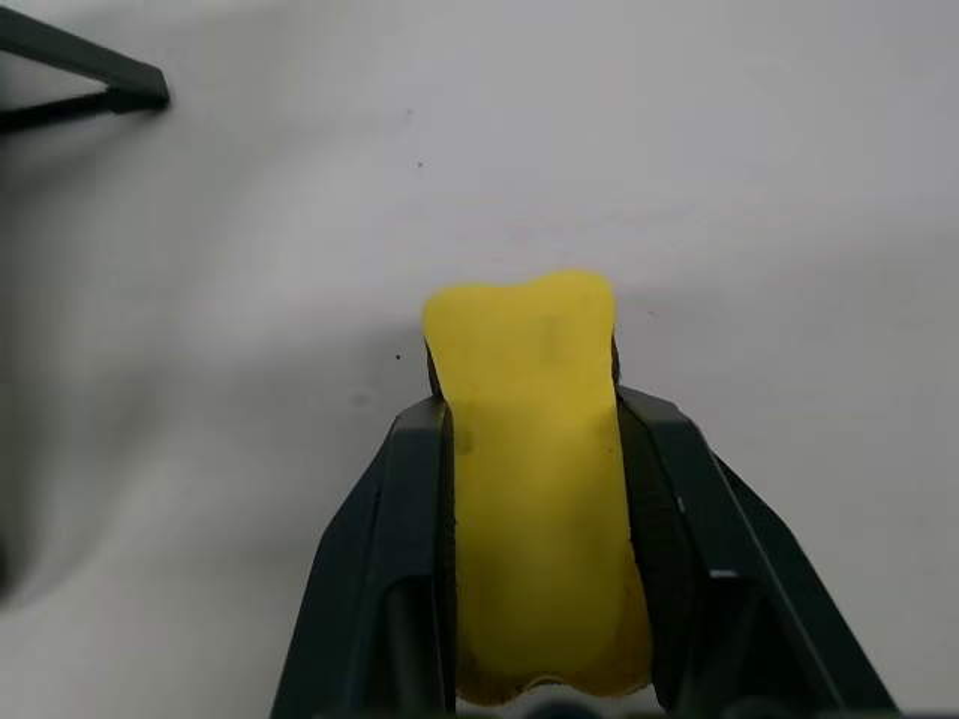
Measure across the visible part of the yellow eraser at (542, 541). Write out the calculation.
Physical size: about 6.4 cm
Opposite edges: (518, 285), (556, 680)
Size in the image = sqrt((556 - 518)^2 + (680 - 285)^2) = 397 px
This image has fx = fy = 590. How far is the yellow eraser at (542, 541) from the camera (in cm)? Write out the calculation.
Depth = focal length * physical size / size in the image = 590 * 6.4 / 397 = 9.5 cm
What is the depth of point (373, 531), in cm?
6.5
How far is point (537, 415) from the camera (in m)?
0.09
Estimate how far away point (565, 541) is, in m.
0.08
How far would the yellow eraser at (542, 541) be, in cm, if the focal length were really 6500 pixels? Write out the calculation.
Depth = focal length * physical size / size in the image = 6500 * 6.4 / 397 = 104.8 cm
